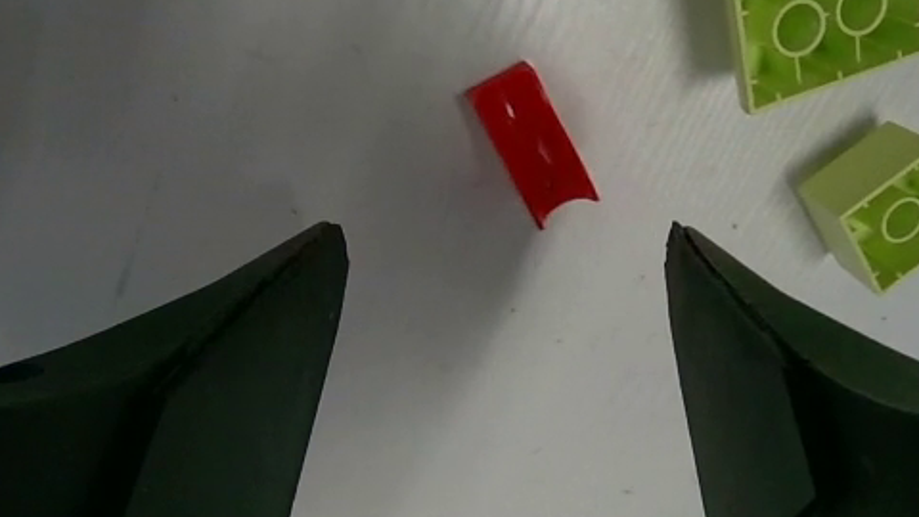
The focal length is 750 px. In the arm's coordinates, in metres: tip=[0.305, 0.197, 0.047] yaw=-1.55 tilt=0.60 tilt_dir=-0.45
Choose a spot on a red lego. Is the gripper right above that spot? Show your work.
Red lego: at (510, 100)
Where the gripper would land: (465, 177)
Offset right in the picture ~ 0.009 m
Offset up in the picture ~ 0.021 m
Picture right, in the arm's axes = (cos(yaw), sin(yaw)) = (cos(-1.55), sin(-1.55)) = (0.021, -1.000)
Picture up, in the arm's axes = (-sin(yaw), cos(yaw)) = (1.000, 0.021)
Move = offset right * picture right + offset up * picture up = 0.009 * (0.021, -1.000) + 0.021 * (1.000, 0.021) = (0.021, -0.009) m
Goal = tip + move = (0.305, 0.197) + (0.021, -0.009) = (0.326, 0.188) m
Length of the move = sqrt(0.021**2 + (-0.009)**2) = 0.023 m
Lined up (within 0.02 m)? 0.023 >= 0.02, so no
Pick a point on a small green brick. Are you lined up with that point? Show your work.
Small green brick: at (885, 209)
Where the gripper would land: (465, 177)
Offset right in the picture ~ 0.105 m
Offset up in the picture ~ -0.011 m
Picture right, in the arm's axes = (cos(yaw), sin(yaw)) = (cos(-1.55), sin(-1.55)) = (0.021, -1.000)
Picture up, in the arm's axes = (-sin(yaw), cos(yaw)) = (1.000, 0.021)
Move = offset right * picture right + offset up * picture up = 0.105 * (0.021, -1.000) + (-0.011) * (1.000, 0.021) = (-0.009, -0.105) m
Goal = tip + move = (0.305, 0.197) + (-0.009, -0.105) = (0.296, 0.092) m
Length of the move = sqrt((-0.009)**2 + (-0.105)**2) = 0.105 m
Lined up (within 0.02 m)? 0.105 >= 0.02, so no
